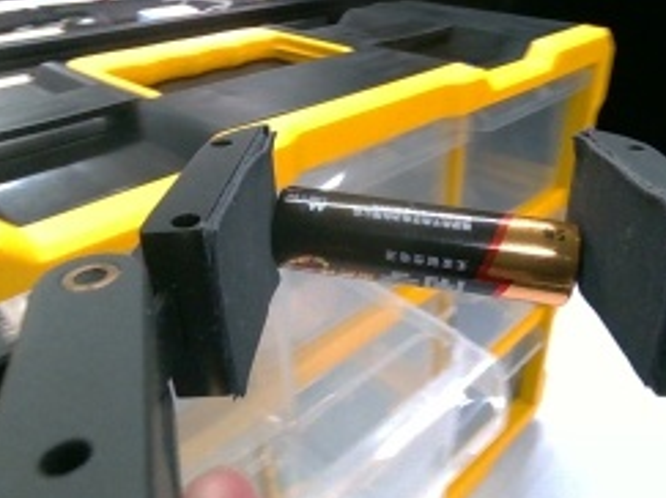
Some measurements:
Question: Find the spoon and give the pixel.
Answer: Not in view.

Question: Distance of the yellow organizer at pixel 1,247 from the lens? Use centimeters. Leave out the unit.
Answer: 13.9

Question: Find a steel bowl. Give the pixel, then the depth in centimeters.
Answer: Can't see any steel bowl.

